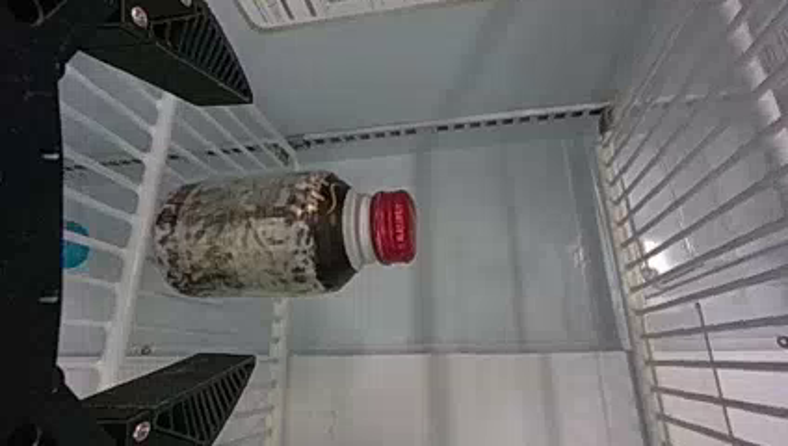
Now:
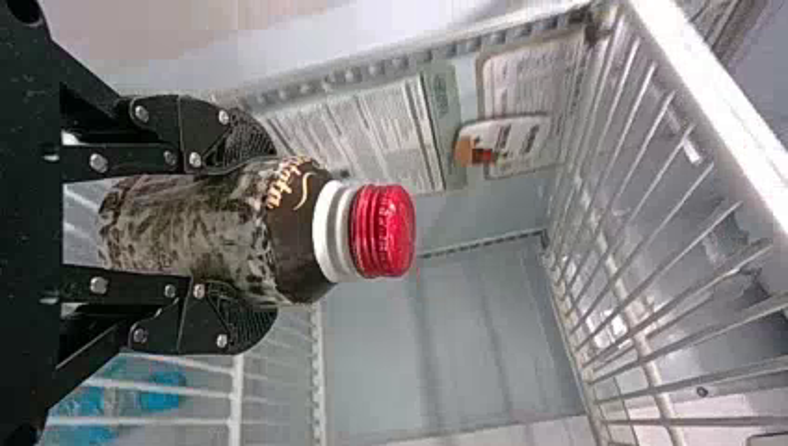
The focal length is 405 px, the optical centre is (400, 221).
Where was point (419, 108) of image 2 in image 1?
out of view
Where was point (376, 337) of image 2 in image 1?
hidden
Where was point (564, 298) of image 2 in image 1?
[618, 202]
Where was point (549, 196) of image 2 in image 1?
[635, 41]
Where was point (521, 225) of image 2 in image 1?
[575, 99]
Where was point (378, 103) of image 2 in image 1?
out of view
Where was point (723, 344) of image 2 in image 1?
out of view
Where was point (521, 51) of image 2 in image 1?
out of view
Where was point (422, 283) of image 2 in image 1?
[431, 172]
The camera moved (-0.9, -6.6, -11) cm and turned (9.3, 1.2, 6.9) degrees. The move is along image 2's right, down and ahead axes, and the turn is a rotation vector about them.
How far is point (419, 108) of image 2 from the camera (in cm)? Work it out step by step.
Same point in image 1: out of view, so can't triangulate
Depth by eye ≈ 26.7 cm
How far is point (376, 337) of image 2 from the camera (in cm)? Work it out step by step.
Same point in image 1: hidden, so can't triangulate
Depth by eye ≈ 47.4 cm
